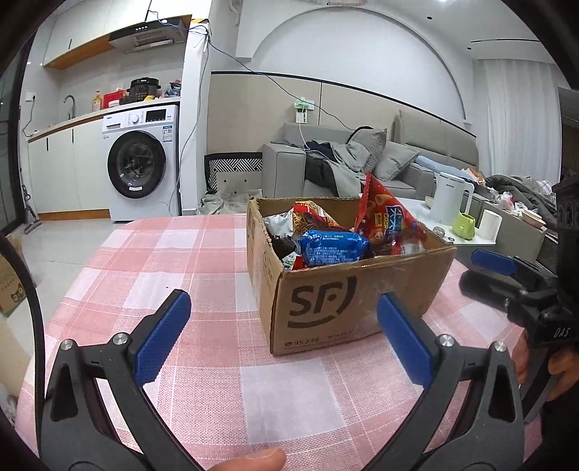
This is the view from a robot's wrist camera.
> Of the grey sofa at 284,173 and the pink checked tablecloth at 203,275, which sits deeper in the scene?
The grey sofa is the farther one.
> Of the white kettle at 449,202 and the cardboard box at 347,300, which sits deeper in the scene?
The white kettle is the farther one.
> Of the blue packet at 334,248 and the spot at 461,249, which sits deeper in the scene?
The spot at 461,249 is the farther one.
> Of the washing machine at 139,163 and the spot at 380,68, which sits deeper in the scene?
The spot at 380,68 is the farther one.
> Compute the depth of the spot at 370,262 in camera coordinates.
The spot at 370,262 sits about 19.2 centimetres away.
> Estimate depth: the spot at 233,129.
210.7 centimetres, roughly.
